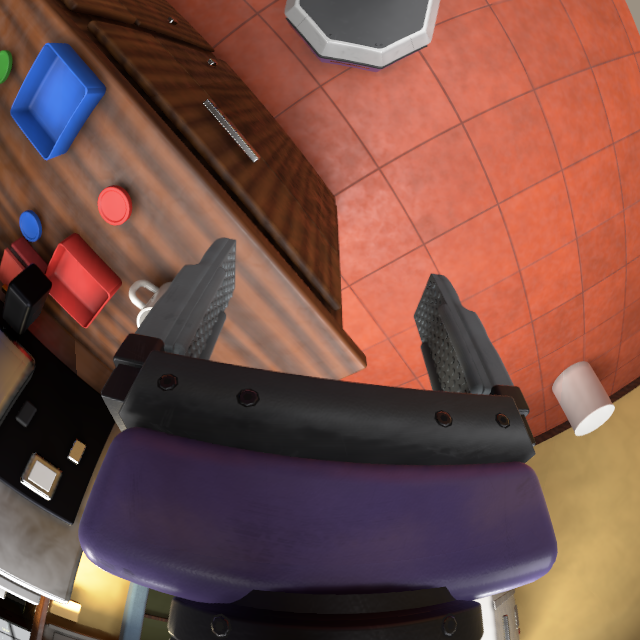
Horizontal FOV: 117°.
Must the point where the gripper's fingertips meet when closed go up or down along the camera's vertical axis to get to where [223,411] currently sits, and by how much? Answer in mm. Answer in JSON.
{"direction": "down", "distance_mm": 38}

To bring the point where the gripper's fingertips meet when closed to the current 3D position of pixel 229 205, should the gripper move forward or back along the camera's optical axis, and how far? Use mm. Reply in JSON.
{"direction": "forward", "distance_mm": 237}

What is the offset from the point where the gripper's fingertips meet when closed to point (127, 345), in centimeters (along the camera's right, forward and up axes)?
(-5.9, -7.7, -2.7)

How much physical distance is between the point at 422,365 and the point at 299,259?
1553 mm

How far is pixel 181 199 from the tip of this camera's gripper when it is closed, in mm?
328

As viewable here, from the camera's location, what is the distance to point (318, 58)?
84.5 cm

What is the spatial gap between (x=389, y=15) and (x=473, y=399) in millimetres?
1122

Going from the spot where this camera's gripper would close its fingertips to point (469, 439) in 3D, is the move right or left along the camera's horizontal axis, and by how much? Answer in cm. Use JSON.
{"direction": "right", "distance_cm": 2.8}

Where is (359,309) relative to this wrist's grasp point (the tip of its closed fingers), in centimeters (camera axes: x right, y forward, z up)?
(20.1, 147.6, 3.5)

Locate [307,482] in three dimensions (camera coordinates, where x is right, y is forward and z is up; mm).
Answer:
(-2, 48, -28)

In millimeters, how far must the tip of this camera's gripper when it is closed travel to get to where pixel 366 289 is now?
1424

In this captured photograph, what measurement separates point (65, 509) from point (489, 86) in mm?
1817

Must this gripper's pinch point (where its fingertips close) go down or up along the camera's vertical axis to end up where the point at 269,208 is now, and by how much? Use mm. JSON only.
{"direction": "up", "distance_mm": 173}

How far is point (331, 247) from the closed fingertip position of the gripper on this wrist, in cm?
61.0

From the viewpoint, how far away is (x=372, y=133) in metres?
1.088

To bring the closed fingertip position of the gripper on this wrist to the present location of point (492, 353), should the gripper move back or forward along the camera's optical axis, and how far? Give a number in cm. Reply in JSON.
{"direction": "back", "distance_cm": 5.0}

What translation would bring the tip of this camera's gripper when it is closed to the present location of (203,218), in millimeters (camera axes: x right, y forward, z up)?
(-165, 240, 119)

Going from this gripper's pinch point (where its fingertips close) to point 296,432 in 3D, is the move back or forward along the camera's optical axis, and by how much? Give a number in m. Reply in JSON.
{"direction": "back", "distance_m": 0.095}

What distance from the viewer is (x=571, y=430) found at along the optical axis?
90.01 inches

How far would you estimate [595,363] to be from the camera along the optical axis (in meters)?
1.867
